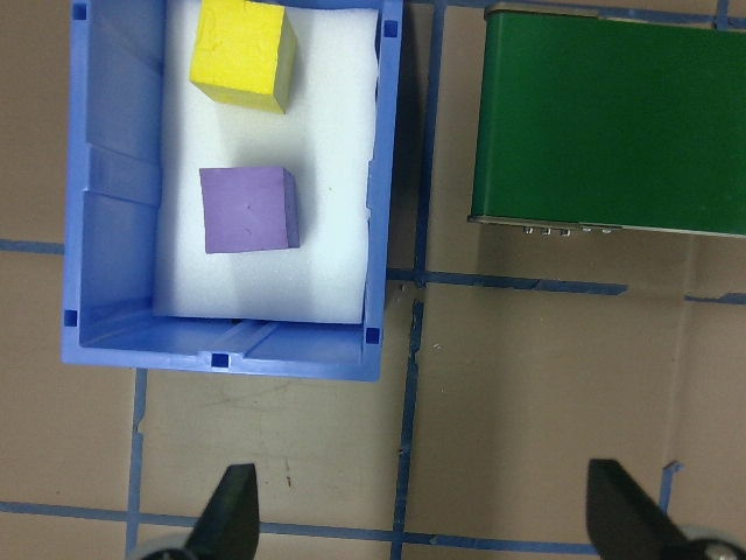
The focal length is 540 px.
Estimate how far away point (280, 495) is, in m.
0.482
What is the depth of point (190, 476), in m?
0.481
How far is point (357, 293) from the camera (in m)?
0.433
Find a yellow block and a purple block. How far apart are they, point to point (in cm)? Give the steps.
Yellow block: pixel (241, 55), depth ≈ 36.7 cm
Purple block: pixel (247, 209), depth ≈ 37.3 cm
Offset in the image plane ≈ 10.4 cm
Depth offset = 37.3 − 36.7 = 0.6 cm
Distance = √(offset in the image plane² + depth offset²) = √(10.4² + 0.6²) = 10.4 cm
